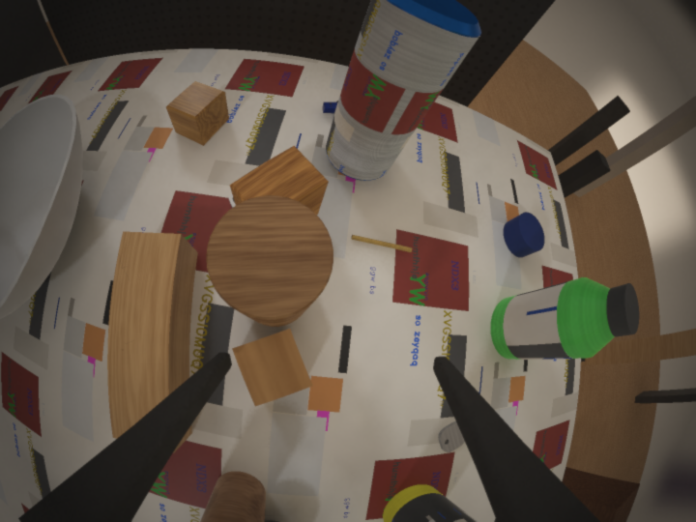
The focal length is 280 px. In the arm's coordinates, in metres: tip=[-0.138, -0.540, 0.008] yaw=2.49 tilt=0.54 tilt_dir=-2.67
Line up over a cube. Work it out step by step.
Cube: at (272, 367)
Where the gripper would land: (315, 357)
Offset right in the image: about -0.025 m
Offset up in the image: about -0.004 m
Image right, in the arm's axes = (cos(yaw), sin(yaw)) = (cos(2.49), sin(2.49)) = (-0.795, 0.606)
Image up, in the arm's axes = (-sin(yaw), cos(yaw)) = (-0.606, -0.795)
Move = offset right * image right + offset up * image up = -0.025 * (-0.795, 0.606) + (-0.004) * (-0.606, -0.795) = (0.022, -0.012) m
New position = tip + move = (-0.138, -0.540) + (0.022, -0.012) = (-0.116, -0.552) m
Distance to move = sqrt(0.022^2 + (-0.012)^2) = 0.025 m
Already lined up (within 0.02 m)? 0.025 >= 0.02, so no
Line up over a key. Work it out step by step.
Key: at (450, 437)
Where the gripper would land: (315, 357)
Offset right in the image: about 0.095 m
Offset up in the image: about -0.066 m
Image right, in the arm's axes = (cos(yaw), sin(yaw)) = (cos(2.49), sin(2.49)) = (-0.795, 0.606)
Image up, in the arm's axes = (-sin(yaw), cos(yaw)) = (-0.606, -0.795)
Move = offset right * image right + offset up * image up = 0.095 * (-0.795, 0.606) + (-0.066) * (-0.606, -0.795) = (-0.036, 0.110) m
New position = tip + move = (-0.138, -0.540) + (-0.036, 0.110) = (-0.174, -0.430) m
Distance to move = sqrt((-0.036)^2 + 0.110^2) = 0.116 m
Already lined up (within 0.02 m)? 0.116 >= 0.02, so no
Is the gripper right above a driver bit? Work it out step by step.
Driver bit: at (381, 243)
Where the gripper would land: (315, 357)
Offset right in the image: about 0.044 m
Offset up in the image: about 0.075 m
Image right, in the arm's axes = (cos(yaw), sin(yaw)) = (cos(2.49), sin(2.49)) = (-0.795, 0.606)
Image up, in the arm's axes = (-sin(yaw), cos(yaw)) = (-0.606, -0.795)
Move = offset right * image right + offset up * image up = 0.044 * (-0.795, 0.606) + 0.075 * (-0.606, -0.795) = (-0.080, -0.033) m
New position = tip + move = (-0.138, -0.540) + (-0.080, -0.033) = (-0.218, -0.573) m
Distance to move = sqrt((-0.080)^2 + (-0.033)^2) = 0.087 m
Lined up (within 0.02 m)? 0.087 >= 0.02, so no
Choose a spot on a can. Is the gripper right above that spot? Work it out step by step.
Can: at (395, 79)
Where the gripper would land: (315, 357)
Offset right in the image: about 0.021 m
Offset up in the image: about 0.123 m
Image right, in the arm's axes = (cos(yaw), sin(yaw)) = (cos(2.49), sin(2.49)) = (-0.795, 0.606)
Image up, in the arm's axes = (-sin(yaw), cos(yaw)) = (-0.606, -0.795)
Move = offset right * image right + offset up * image up = 0.021 * (-0.795, 0.606) + 0.123 * (-0.606, -0.795) = (-0.091, -0.085) m
New position = tip + move = (-0.138, -0.540) + (-0.091, -0.085) = (-0.229, -0.625) m
Distance to move = sqrt((-0.091)^2 + (-0.085)^2) = 0.125 m
Lined up (within 0.02 m)? 0.125 >= 0.02, so no
